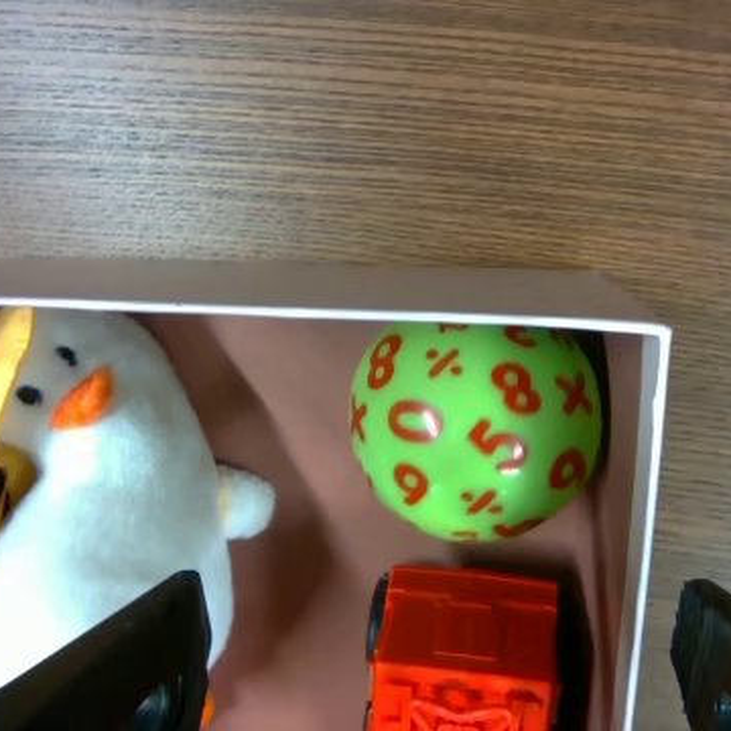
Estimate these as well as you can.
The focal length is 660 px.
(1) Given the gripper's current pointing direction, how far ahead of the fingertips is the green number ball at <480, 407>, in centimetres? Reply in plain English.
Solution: The fingertips would draw even with the green number ball at <480, 407> after a forward move of 5.6 centimetres.
